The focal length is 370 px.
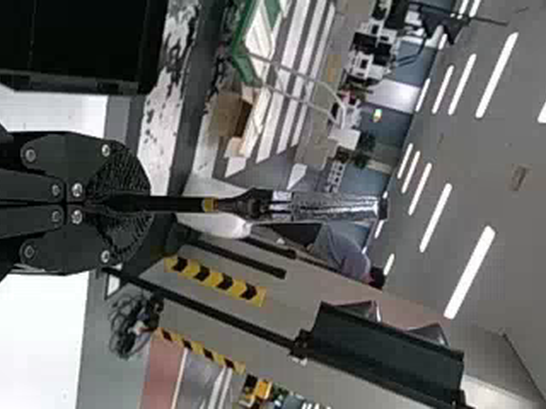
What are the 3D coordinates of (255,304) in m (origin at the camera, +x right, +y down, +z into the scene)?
(-0.132, 0.728, 2.697)

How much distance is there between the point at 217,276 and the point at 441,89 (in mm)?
9861

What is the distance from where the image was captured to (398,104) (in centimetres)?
1280.4

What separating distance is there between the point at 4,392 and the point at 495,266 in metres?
4.106

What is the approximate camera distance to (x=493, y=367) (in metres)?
2.568

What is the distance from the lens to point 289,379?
271.5 cm

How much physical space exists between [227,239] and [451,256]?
3494 mm

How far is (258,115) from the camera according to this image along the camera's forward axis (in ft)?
10.251

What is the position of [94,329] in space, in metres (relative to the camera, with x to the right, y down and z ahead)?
(-1.039, 0.732, 2.128)

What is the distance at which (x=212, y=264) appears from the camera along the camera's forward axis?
2823mm

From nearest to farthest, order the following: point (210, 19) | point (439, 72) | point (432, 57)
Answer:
point (210, 19)
point (439, 72)
point (432, 57)

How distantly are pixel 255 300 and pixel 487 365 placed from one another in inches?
65.85

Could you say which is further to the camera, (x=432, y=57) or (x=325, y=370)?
(x=432, y=57)

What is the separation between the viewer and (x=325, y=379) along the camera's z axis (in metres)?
2.650

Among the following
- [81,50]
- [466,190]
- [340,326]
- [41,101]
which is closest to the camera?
[81,50]

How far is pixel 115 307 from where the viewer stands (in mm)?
2277

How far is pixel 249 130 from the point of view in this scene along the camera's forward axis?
3.054 m

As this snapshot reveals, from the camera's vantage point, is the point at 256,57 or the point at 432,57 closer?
the point at 256,57

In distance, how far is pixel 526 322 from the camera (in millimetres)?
2858

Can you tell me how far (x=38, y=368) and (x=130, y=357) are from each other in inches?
90.20

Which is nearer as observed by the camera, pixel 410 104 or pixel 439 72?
pixel 439 72

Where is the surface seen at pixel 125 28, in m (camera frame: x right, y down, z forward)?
(-0.145, -0.174, 0.358)

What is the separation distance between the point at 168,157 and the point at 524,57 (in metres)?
5.073
